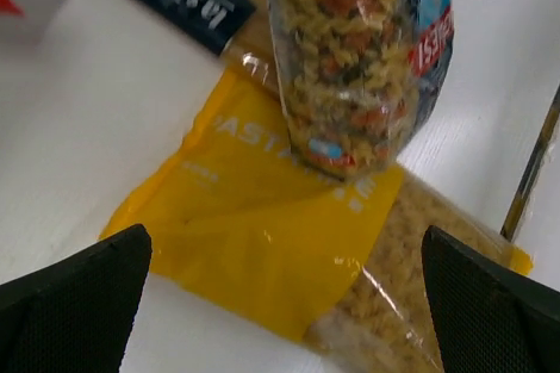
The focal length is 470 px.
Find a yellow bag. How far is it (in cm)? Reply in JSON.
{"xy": [310, 255], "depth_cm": 27.8}
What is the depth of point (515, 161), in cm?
41.6
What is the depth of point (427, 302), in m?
0.309
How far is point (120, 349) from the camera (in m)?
0.129
